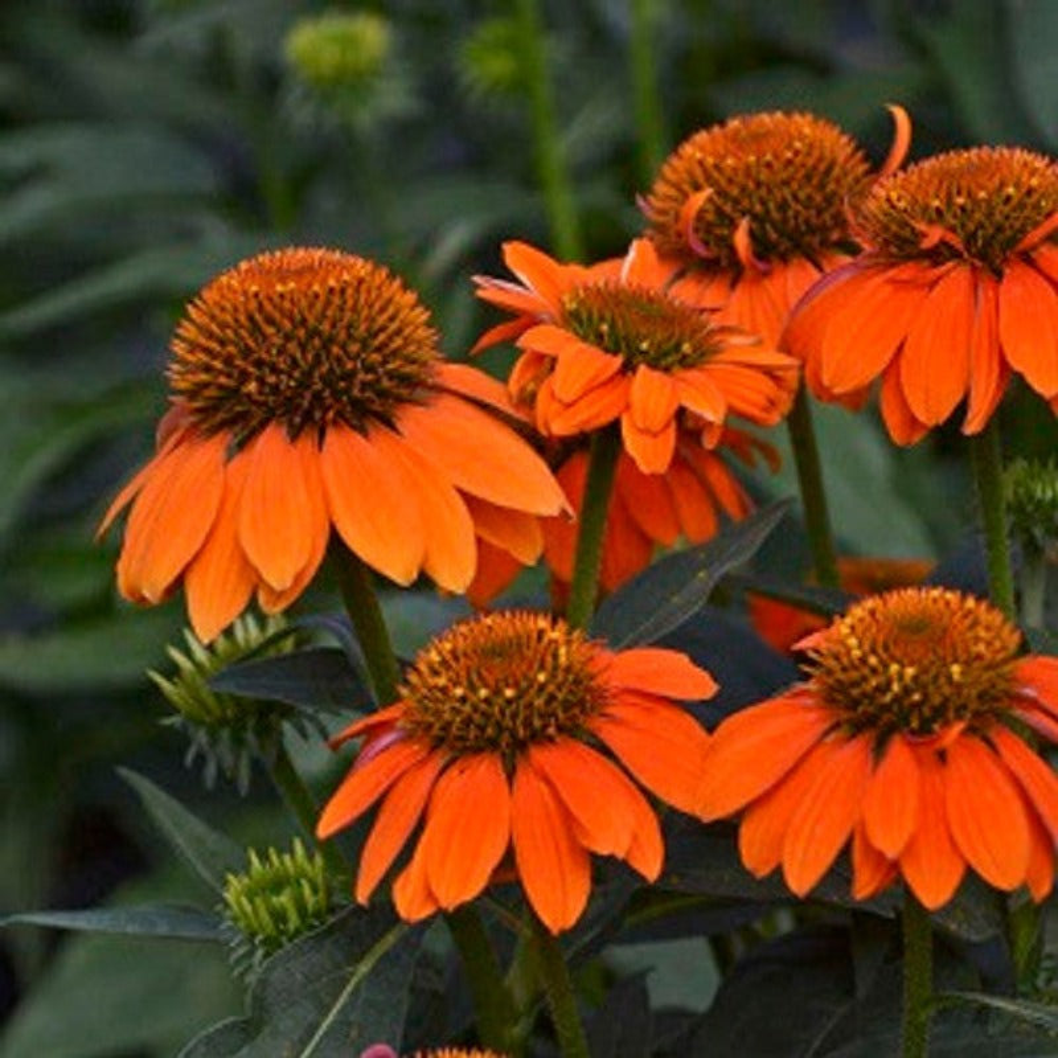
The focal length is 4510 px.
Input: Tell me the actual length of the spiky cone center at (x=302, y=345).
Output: 41mm.
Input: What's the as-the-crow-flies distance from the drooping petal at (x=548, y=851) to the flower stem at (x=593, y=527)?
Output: 82mm.
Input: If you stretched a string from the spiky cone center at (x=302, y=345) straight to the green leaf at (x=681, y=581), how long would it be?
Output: 70mm.
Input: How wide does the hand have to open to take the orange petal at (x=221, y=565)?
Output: 9mm.
